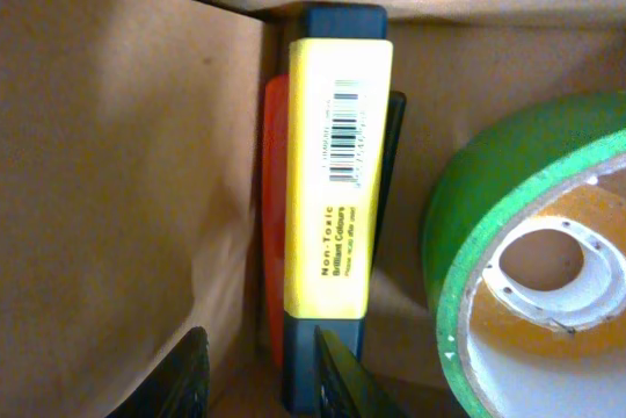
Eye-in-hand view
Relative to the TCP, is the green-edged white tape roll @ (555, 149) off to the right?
yes
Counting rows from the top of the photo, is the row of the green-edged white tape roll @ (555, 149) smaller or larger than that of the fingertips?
smaller
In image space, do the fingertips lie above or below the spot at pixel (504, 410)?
above
